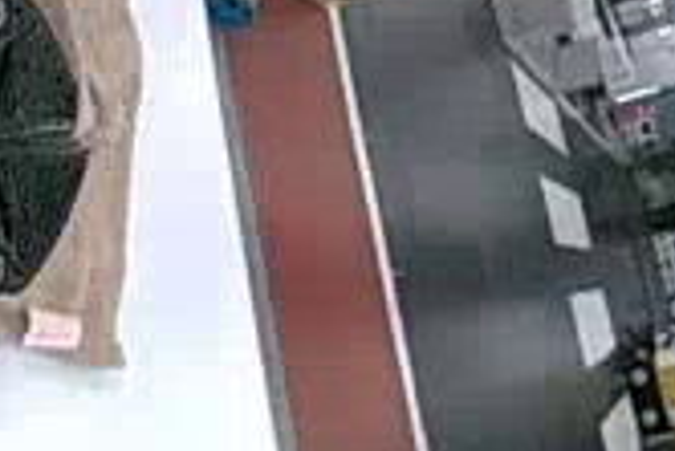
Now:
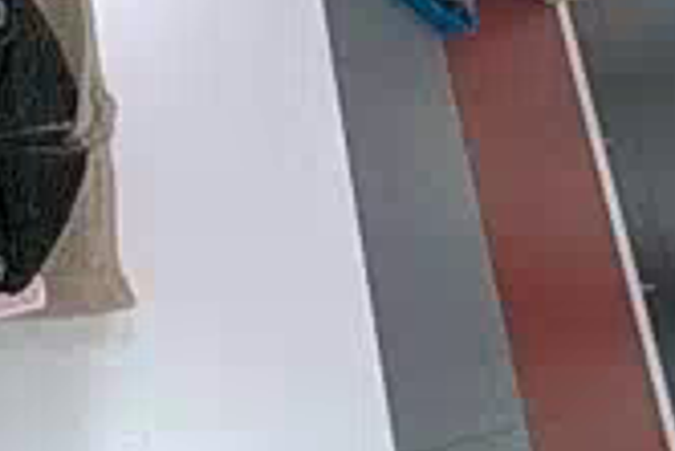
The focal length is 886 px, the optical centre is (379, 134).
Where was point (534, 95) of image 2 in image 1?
[306, 91]
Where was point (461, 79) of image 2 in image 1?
[241, 73]
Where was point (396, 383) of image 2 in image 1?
hidden
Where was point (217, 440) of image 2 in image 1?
[166, 410]
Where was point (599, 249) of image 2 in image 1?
[357, 237]
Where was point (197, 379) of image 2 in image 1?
[152, 365]
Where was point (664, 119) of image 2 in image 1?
[418, 117]
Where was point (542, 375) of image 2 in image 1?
[305, 354]
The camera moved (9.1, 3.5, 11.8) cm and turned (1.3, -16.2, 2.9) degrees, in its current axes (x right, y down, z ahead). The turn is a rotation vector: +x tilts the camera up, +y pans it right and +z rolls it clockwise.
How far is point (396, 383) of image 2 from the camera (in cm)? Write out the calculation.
Match in image 1: hidden, so can't triangulate
Depth: about 173.3 cm
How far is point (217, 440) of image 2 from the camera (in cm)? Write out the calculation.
Match in image 1: (166, 410)
Lens distortion: small
Corrected for the turn = (166, 410) rotated by (-1.3, 16.2, -2.9) degrees = (434, 429)
Shift in x = 434 - 217 = 217 px
Pixels from centre = 434 - 379 = 55 px
Depth = (focal length * move right - pixels from centre * move ahead) / shift = (886 * 9.1 - 55 * 11.8) / 217 = (8062.6 - 649) / 217 = 7413.6 / 217 = 34.2 cm
